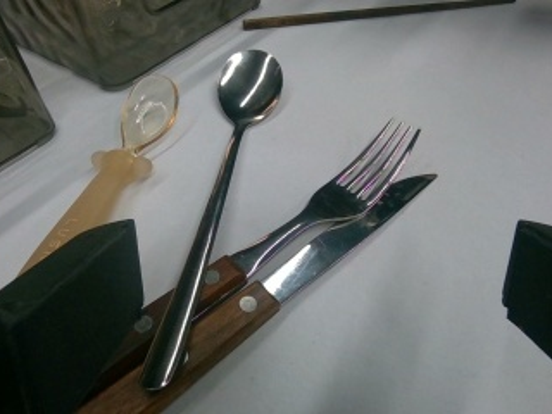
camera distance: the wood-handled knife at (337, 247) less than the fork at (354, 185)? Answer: Yep
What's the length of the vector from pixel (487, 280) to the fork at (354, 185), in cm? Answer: 6.9 cm
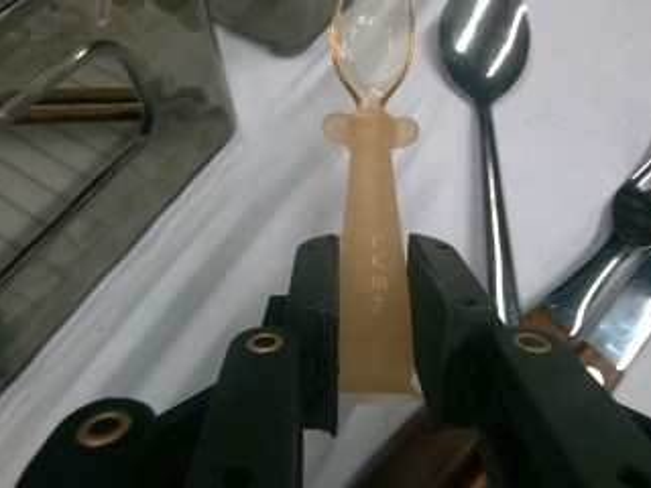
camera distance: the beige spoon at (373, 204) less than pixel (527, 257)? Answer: Yep
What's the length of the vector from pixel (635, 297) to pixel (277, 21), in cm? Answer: 15.4 cm
